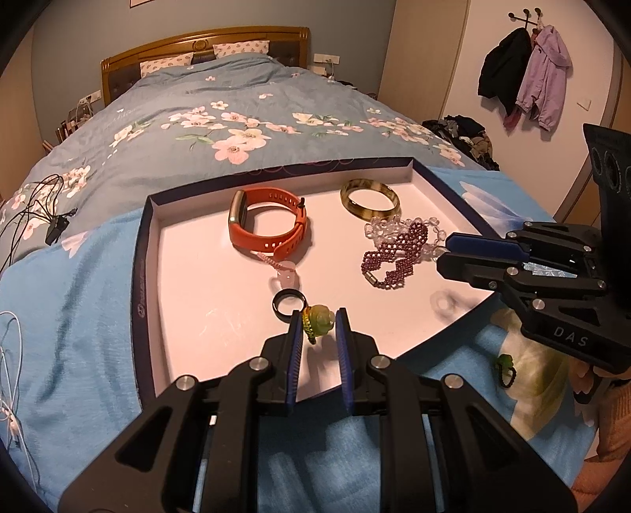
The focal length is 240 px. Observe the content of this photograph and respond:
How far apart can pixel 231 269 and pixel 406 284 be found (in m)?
0.132

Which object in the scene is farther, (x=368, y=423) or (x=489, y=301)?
(x=489, y=301)

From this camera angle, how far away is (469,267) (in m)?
0.122

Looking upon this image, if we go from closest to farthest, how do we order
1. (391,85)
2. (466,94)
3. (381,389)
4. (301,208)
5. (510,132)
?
1. (381,389)
2. (301,208)
3. (510,132)
4. (466,94)
5. (391,85)

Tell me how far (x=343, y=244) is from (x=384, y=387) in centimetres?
13.9

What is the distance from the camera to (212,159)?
37.3cm

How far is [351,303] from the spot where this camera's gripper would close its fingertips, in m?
0.040

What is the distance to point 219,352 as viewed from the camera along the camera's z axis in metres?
0.129

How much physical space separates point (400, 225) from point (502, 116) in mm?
1700

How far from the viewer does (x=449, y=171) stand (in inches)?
13.06

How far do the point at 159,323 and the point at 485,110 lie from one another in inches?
77.23

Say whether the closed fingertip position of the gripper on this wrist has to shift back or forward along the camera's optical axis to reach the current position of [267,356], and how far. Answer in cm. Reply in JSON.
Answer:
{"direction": "back", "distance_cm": 4.3}

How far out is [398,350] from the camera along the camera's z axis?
0.467 ft

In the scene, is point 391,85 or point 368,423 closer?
point 368,423

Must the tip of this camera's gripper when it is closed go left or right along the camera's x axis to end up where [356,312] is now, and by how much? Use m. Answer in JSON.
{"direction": "right", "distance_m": 0.026}

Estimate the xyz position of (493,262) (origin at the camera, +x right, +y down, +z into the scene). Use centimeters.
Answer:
(10.1, 0.4, 11.3)

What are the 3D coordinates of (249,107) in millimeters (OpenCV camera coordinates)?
(-230, -499, 690)

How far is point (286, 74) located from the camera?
1.304m

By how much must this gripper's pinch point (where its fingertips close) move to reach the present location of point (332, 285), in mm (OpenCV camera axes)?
(10, -13, 41)

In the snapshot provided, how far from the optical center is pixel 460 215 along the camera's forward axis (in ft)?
0.758

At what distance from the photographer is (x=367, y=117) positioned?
78.7cm

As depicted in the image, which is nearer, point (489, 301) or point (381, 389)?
point (381, 389)

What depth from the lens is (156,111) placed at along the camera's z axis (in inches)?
21.32

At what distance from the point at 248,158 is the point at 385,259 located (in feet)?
1.059

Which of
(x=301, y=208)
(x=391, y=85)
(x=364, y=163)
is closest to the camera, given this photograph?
(x=301, y=208)

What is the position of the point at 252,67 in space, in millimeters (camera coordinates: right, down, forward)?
(-439, -1265, 1241)

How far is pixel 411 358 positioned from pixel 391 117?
0.930m
